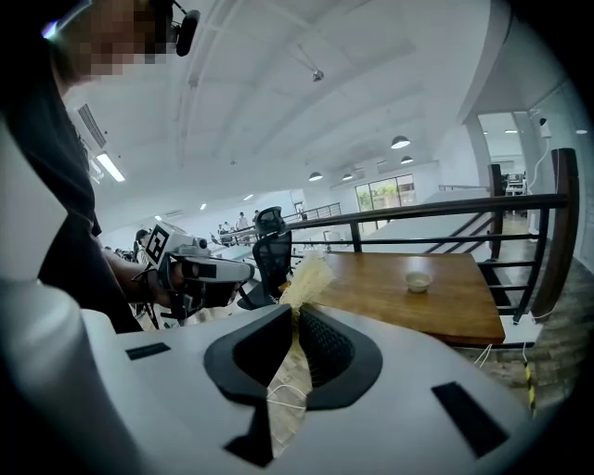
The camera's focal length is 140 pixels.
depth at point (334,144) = 4.82 metres.
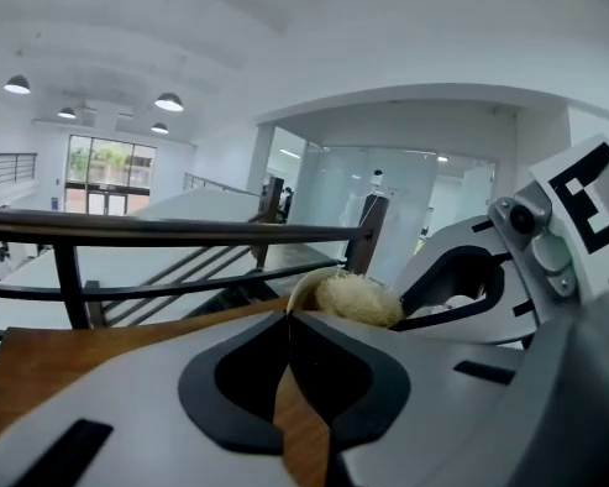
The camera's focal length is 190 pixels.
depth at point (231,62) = 2.54 metres.
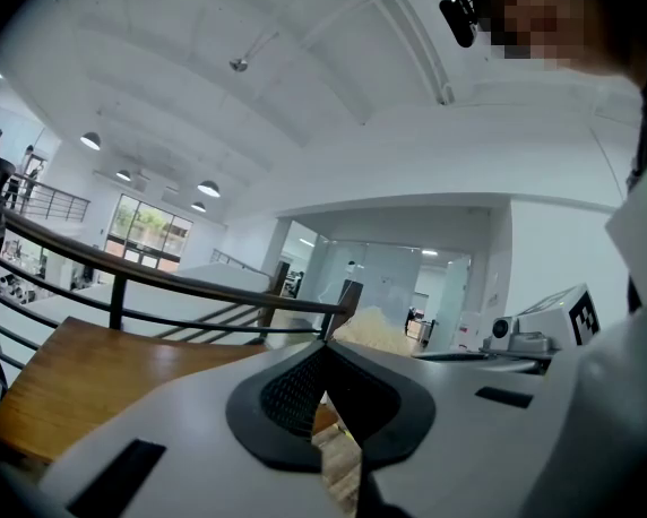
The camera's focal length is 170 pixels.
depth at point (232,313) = 2.25 metres.
